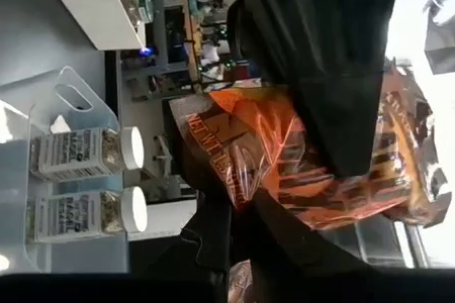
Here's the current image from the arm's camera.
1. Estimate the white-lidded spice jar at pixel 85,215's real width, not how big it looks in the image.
About 4.3 centimetres.
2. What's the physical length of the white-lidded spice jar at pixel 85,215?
I'd put the white-lidded spice jar at pixel 85,215 at 10.5 centimetres.
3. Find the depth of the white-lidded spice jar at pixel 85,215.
Somewhere near 30.6 centimetres.
